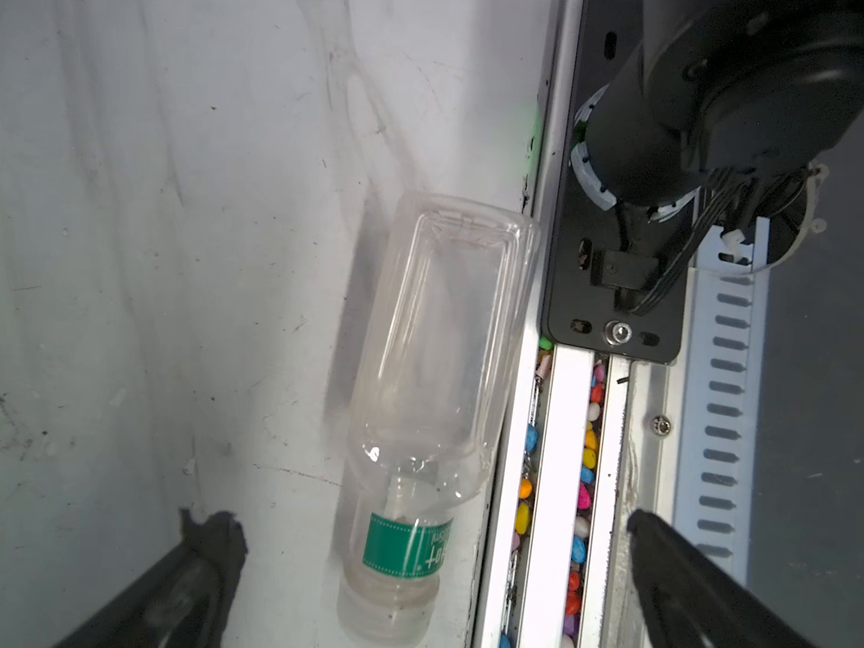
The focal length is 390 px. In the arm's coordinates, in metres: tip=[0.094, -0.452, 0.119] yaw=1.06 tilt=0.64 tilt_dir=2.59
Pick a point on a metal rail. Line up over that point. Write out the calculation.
Metal rail: pixel (565, 442)
Spot straight below the gripper: (436, 484)
Offset right in the image ~ 0.067 m
Offset up in the image ~ 0.007 m
Image right, in the arm's axes = (cos(yaw), sin(yaw)) = (cos(1.06), sin(1.06)) = (0.489, 0.872)
Image up, in the arm's axes = (-sin(yaw), cos(yaw)) = (-0.872, 0.489)
Move = offset right * image right + offset up * image up = 0.067 * (0.489, 0.872) + 0.007 * (-0.872, 0.489) = (0.027, 0.062) m
Target = tip + move = (0.094, -0.452) + (0.027, 0.062) = (0.121, -0.390) m
Distance to move = sqrt(0.027**2 + 0.062**2) = 0.068 m
Already lined up (within 0.02 m)? 0.068 >= 0.02, so no
